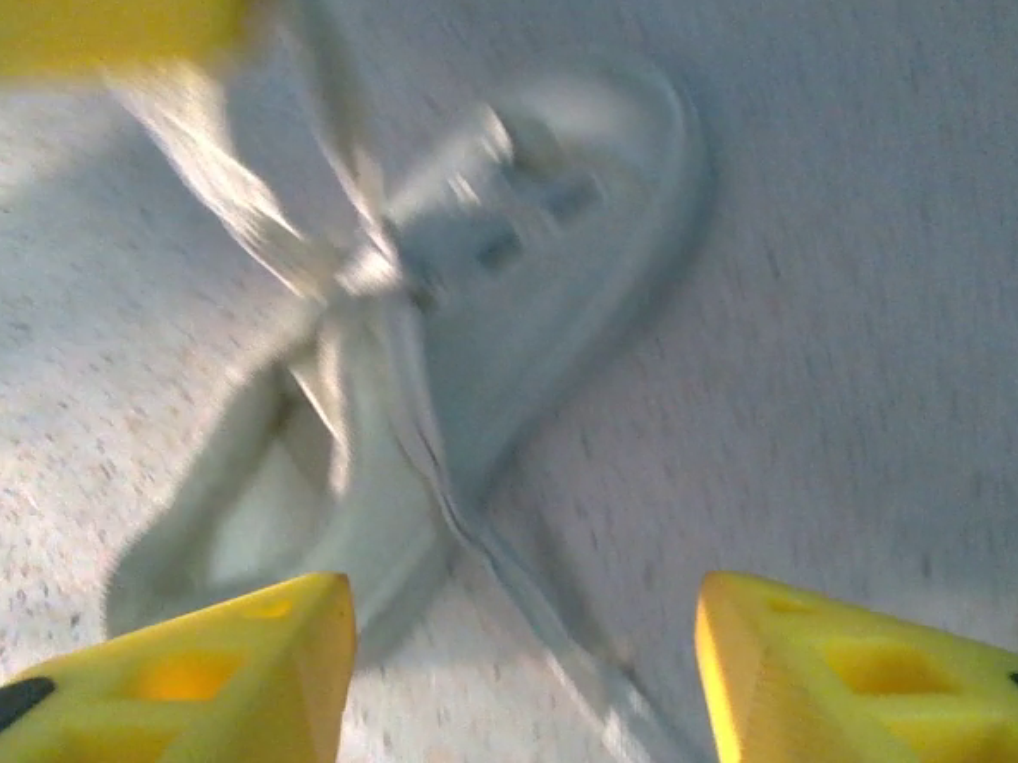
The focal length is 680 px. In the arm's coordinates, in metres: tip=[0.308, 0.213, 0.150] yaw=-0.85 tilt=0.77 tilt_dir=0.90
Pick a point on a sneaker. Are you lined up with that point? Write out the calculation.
Sneaker: at (530, 231)
Going straight down, the gripper lands at: (595, 581)
Error right in the picture ~ -0.011 m
Error up in the picture ~ 0.101 m
Picture right, in the arm's axes = (cos(yaw), sin(yaw)) = (cos(-0.85), sin(-0.85)) = (0.660, -0.751)
Picture up, in the arm's axes = (-sin(yaw), cos(yaw)) = (0.751, 0.660)
Move = error right * picture right + error up * picture up = -0.011 * (0.660, -0.751) + 0.101 * (0.751, 0.660) = (0.069, 0.075) m
Target = tip + move = (0.308, 0.213) + (0.069, 0.075) = (0.377, 0.288) m
Distance to move = sqrt(0.069**2 + 0.075**2) = 0.102 m
Lined up (within 0.02 m)? 0.102 >= 0.02, so no
